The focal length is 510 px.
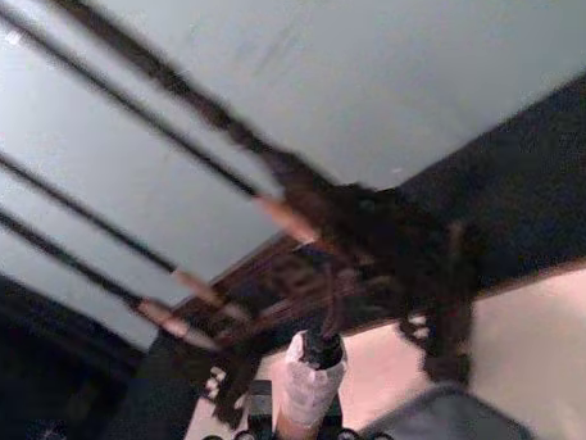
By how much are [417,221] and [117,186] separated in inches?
17.33

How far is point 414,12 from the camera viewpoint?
0.34m

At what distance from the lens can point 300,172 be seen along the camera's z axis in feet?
0.80

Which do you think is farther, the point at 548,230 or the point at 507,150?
the point at 507,150

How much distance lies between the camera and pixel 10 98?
0.55m

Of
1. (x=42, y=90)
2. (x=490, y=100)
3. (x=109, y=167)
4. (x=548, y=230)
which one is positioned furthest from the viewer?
(x=109, y=167)

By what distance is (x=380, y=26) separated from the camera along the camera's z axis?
1.160 ft

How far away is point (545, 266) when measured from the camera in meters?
0.26

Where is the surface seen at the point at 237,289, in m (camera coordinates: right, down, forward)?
(-0.039, 0.049, 0.351)

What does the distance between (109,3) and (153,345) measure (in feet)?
2.32

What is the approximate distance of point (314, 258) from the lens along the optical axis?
0.979 ft

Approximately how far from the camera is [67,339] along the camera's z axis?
1015mm

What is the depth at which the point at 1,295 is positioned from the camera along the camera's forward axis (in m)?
0.99

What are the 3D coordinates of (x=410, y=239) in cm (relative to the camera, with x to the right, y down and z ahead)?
(6.3, 1.0, 27.5)

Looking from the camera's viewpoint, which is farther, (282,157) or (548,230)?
(548,230)

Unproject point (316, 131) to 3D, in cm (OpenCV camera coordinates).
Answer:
(2.0, -7.7, 44.8)

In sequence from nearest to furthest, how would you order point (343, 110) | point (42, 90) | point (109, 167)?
point (343, 110) < point (42, 90) < point (109, 167)

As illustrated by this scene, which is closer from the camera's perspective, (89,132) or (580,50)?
(580,50)

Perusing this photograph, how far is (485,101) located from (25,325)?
3.168ft

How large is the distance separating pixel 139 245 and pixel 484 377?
0.733 ft

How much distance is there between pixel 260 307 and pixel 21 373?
82.2cm

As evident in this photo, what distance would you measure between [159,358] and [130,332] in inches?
8.68

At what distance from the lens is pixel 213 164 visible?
24.4 centimetres
